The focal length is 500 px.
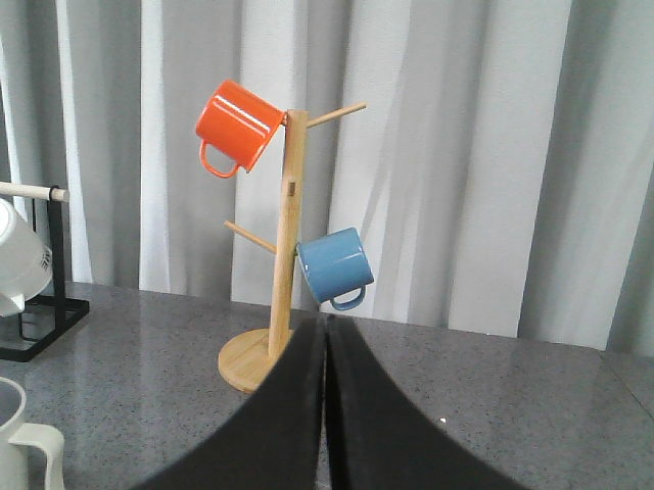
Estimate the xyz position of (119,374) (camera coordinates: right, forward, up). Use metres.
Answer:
(-0.217, 0.538, -0.150)

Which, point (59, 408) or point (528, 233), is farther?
point (528, 233)

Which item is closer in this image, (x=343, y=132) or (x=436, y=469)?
(x=436, y=469)

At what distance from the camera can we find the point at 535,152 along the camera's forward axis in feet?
2.032

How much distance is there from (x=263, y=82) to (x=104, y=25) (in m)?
0.222

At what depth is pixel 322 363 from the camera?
0.303ft

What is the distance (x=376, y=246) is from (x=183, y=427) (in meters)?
0.331

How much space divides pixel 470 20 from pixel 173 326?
52.6 cm

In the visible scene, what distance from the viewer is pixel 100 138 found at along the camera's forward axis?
69.7 cm

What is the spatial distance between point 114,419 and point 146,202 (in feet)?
1.037

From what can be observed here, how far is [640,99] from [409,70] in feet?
0.886

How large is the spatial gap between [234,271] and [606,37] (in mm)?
559

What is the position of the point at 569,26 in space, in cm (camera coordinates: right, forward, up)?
(29.2, 60.3, 24.6)

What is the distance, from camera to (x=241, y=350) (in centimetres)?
58.3

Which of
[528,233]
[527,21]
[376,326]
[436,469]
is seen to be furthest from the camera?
[376,326]

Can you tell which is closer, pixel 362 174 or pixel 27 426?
pixel 27 426

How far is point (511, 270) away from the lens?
0.671 metres

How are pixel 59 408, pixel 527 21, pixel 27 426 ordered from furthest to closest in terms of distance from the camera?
pixel 527 21 > pixel 59 408 > pixel 27 426

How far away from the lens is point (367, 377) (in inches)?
3.37

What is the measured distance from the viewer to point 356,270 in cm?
52.8

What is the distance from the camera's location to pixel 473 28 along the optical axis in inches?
24.10

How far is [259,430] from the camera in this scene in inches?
2.73

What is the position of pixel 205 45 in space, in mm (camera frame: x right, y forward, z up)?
(-153, 656, 243)
